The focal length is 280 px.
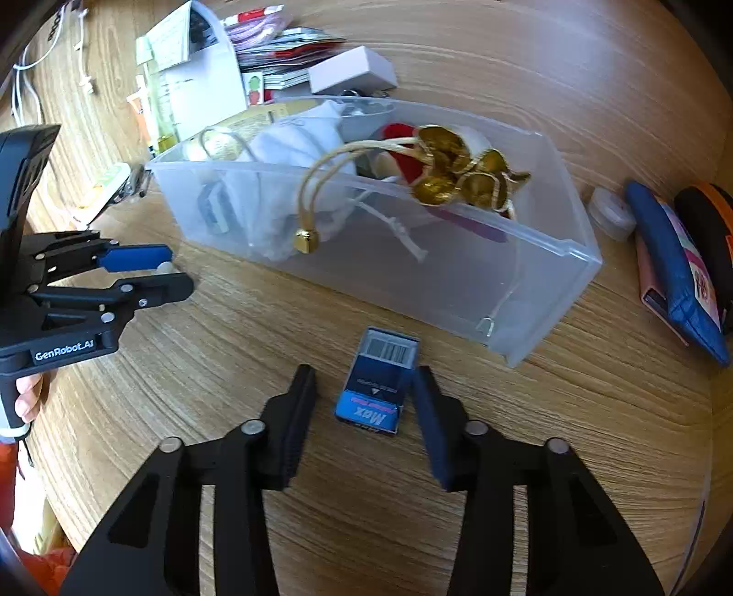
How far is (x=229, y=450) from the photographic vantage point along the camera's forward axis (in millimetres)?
64

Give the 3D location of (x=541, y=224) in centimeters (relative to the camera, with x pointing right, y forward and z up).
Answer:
(10.5, 13.7, 4.7)

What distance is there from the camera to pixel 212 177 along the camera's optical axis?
0.121 m

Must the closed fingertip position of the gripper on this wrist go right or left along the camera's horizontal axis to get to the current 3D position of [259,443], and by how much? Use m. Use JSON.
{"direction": "left", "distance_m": 0.030}

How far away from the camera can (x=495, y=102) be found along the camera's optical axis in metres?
0.226

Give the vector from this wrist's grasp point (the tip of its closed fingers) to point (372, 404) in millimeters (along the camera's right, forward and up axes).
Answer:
(3, -17, -5)

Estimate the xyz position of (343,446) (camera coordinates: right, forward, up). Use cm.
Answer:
(-0.8, 10.9, -6.0)

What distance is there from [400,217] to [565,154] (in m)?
0.287

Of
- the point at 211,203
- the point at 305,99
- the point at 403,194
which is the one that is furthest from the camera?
the point at 305,99

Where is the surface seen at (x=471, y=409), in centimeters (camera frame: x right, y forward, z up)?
(5.1, 11.8, -4.8)

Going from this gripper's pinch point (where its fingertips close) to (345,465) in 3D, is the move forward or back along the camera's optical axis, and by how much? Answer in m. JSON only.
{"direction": "back", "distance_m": 0.025}

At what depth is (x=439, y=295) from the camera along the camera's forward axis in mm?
124

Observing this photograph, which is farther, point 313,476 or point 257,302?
point 257,302

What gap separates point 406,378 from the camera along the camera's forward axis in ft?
0.384

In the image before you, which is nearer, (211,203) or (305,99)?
(211,203)

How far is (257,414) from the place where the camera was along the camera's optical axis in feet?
0.382

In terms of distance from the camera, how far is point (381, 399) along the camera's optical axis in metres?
0.113

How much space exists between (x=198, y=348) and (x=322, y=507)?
0.342 feet

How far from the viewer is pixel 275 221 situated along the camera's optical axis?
0.132 meters

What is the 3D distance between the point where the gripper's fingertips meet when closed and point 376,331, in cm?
2.5

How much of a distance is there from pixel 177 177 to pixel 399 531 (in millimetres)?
216

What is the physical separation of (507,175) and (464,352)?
3.62 inches

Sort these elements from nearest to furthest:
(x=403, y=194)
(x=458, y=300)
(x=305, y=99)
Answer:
(x=403, y=194)
(x=458, y=300)
(x=305, y=99)

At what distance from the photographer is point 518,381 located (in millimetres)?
125

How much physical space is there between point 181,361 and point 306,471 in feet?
0.296

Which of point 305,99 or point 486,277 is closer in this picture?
point 486,277

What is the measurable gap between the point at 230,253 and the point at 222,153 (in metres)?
0.074
